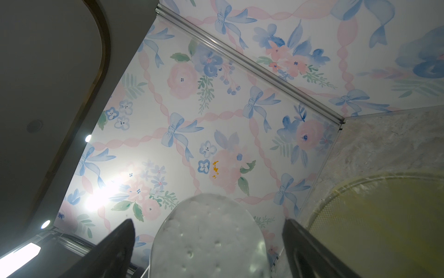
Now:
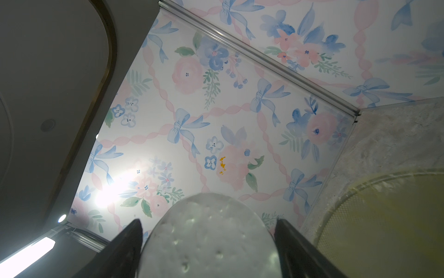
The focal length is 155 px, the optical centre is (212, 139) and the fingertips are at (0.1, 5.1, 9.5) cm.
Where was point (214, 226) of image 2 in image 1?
[213, 221]
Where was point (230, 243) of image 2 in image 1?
[226, 235]
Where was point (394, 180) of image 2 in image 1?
[370, 183]
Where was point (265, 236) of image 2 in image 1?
[254, 228]
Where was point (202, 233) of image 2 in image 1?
[204, 227]
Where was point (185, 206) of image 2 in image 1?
[188, 205]
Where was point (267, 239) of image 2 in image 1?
[256, 230]
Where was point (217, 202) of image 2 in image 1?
[215, 201]
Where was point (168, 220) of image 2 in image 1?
[174, 216]
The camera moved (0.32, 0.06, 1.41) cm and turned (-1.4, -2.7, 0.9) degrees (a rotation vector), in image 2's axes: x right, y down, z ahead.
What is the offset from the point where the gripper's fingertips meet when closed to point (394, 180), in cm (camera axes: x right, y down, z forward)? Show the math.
In image 1: (370, 183)
Lens distortion: small
Without the rotation = (370, 183) rotated by (1.4, 2.7, -0.9) degrees = (385, 178)
Disparity in x = 385 − 394 = -9 px, too small to triangulate
Depth by eye ≈ 20.3 cm
Right of the camera ≈ 23.9 cm
Down from the camera ≈ 5.0 cm
Offset = (right, down, depth) − fingertips = (23.9, 5.0, 20.3) − (0.1, 5.1, 9.5) = (23.8, -0.1, 10.8) cm
Between the fingers? no
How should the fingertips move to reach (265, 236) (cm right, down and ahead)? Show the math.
In image 1: (254, 228)
Lens distortion: small, but non-square pixels can throw off triangulation
Depth by eye ≈ 8.3 cm
Right of the camera ≈ 2.8 cm
Down from the camera ≈ 4.8 cm
Offset = (right, down, depth) − fingertips = (2.8, 4.8, 8.3) − (0.1, 5.1, 9.5) = (2.7, -0.3, -1.2) cm
Between the fingers? maybe
